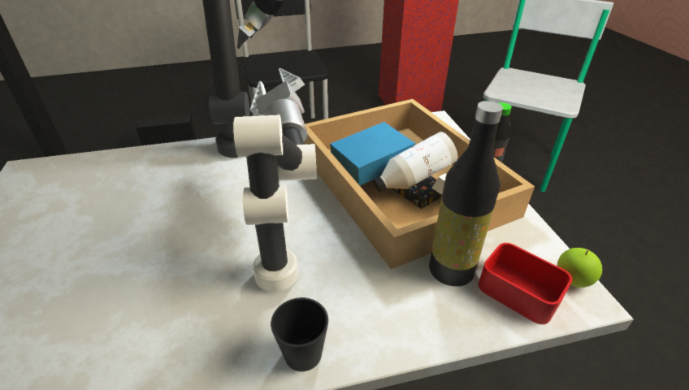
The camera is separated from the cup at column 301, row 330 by 0.599 meters.
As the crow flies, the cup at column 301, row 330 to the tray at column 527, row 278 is 0.380 meters.
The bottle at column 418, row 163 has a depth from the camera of 0.797 meters.
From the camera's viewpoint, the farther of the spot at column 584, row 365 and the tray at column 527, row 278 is the spot at column 584, row 365.
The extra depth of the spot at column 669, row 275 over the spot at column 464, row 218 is 1.186 meters.
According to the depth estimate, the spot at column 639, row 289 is 1.724 meters from the camera.
